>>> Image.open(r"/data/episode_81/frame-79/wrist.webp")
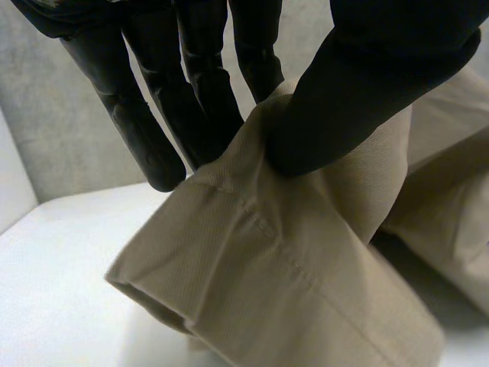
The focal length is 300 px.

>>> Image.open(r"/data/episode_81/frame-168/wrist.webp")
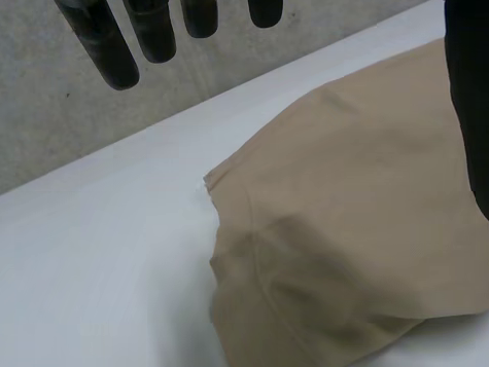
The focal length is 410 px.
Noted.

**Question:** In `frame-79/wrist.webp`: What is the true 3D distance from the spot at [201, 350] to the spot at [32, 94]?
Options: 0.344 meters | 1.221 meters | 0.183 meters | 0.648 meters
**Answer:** 0.648 meters

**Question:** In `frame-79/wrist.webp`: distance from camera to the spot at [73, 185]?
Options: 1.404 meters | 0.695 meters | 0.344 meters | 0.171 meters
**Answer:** 0.695 meters

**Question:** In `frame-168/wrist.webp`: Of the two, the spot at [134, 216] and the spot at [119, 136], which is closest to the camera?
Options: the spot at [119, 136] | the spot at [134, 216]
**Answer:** the spot at [134, 216]

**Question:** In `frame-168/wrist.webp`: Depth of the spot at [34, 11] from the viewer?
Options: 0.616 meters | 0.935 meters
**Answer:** 0.616 meters

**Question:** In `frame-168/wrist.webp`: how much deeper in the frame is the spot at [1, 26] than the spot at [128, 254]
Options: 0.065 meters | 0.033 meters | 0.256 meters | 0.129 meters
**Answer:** 0.256 meters

